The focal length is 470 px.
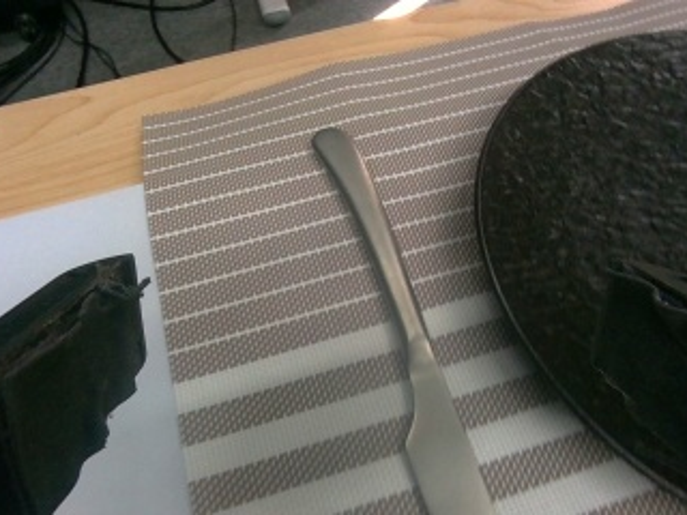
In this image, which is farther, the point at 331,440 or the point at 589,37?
the point at 589,37

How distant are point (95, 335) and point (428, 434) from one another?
0.397 feet

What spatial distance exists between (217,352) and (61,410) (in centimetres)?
11.0

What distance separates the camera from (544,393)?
16.7 centimetres

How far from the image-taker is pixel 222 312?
0.180m

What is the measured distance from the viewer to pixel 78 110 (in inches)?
9.98

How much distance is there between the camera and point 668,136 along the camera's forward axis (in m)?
0.204

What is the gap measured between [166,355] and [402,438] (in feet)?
0.300

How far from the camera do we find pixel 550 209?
18.4 centimetres

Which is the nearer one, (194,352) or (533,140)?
(194,352)

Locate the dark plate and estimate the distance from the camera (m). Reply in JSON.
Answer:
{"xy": [645, 215], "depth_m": 0.189}

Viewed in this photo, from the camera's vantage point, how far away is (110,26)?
122.1cm

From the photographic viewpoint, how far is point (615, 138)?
202 mm

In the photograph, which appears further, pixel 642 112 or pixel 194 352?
pixel 642 112

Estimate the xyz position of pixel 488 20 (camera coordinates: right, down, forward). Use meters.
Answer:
(0.086, -0.142, 0.281)

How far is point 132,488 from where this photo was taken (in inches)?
5.99

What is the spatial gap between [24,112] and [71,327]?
251 mm

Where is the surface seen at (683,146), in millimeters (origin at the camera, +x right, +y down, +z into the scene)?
(144, -47, 202)

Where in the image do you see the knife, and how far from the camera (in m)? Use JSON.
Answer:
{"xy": [404, 322], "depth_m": 0.176}
